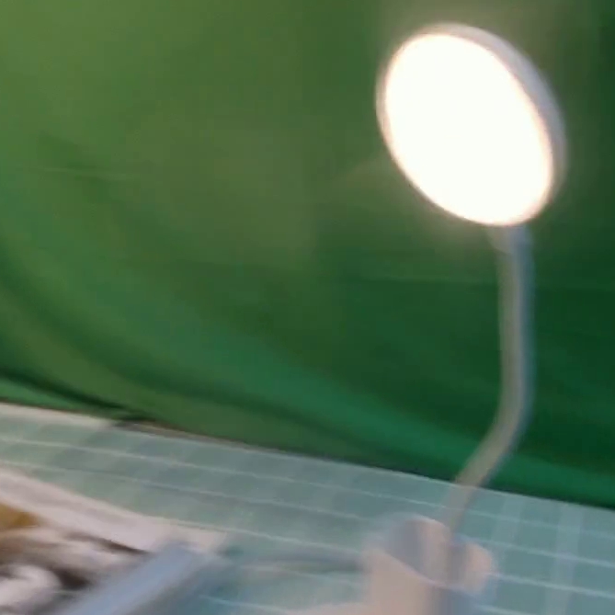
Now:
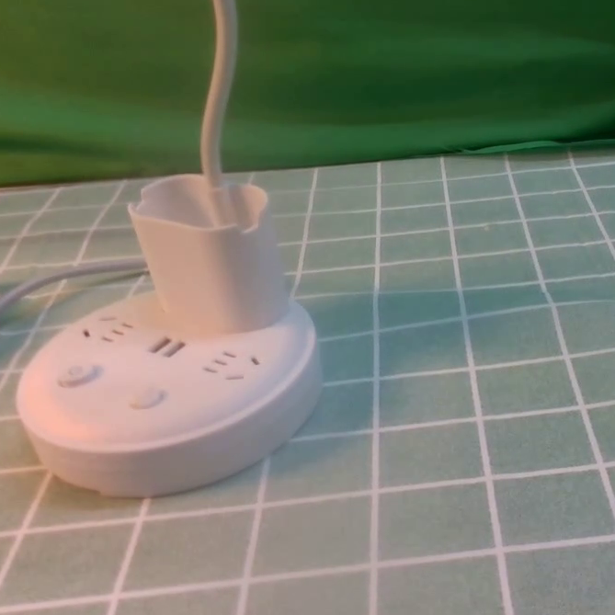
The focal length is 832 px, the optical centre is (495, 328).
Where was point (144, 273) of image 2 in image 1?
[347, 571]
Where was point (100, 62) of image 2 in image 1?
[365, 367]
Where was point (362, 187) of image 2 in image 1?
[552, 528]
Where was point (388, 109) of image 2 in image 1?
[594, 459]
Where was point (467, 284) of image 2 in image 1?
out of view
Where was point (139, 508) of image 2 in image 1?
out of view
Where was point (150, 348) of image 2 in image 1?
out of view
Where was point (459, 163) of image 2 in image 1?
out of view
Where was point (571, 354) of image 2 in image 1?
out of view
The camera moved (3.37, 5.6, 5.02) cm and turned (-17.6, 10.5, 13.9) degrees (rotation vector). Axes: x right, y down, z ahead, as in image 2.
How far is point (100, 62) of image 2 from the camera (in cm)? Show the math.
Same point in image 1: (365, 367)
Lens distortion: small
Without the rotation = (365, 367) rotated by (17.6, -10.5, -13.9) degrees = (179, 157)
Shift in y = 157 - 62 = 95 px
Pixels from centre = 157 - 328 = -171 px
Depth = (focal length * move down - pixels from centre * move ahead) / shift = (832 * 5.6 - (-171) * 5.02) / 95 = (4659.2 - (-858.42)) / 95 = 5517.62 / 95 = 58.1 cm
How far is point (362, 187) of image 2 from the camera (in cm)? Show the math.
Same point in image 1: (552, 528)
Lens distortion: small
Without the rotation = (552, 528) rotated by (17.6, -10.5, -13.9) degrees = (414, 270)
Shift in y = 270 - 187 = 83 px
Pixels from centre = 270 - 328 = -58 px
Depth = (focal length * move down - pixels from centre * move ahead) / shift = (832 * 5.6 - (-58) * 5.02) / 83 = (4659.2 - (-291.16)) / 83 = 4950.36 / 83 = 59.6 cm
